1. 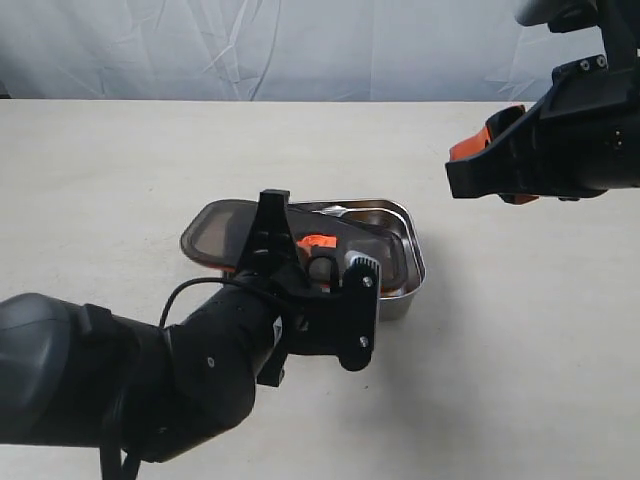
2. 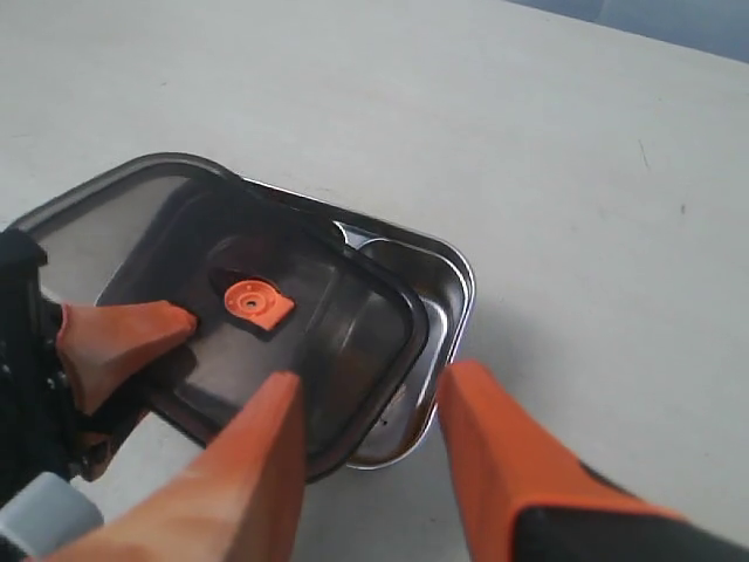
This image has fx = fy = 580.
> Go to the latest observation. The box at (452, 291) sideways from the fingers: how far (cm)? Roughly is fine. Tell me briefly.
6 cm to the right, approximately.
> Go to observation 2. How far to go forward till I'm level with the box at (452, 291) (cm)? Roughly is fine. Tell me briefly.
Approximately 25 cm.
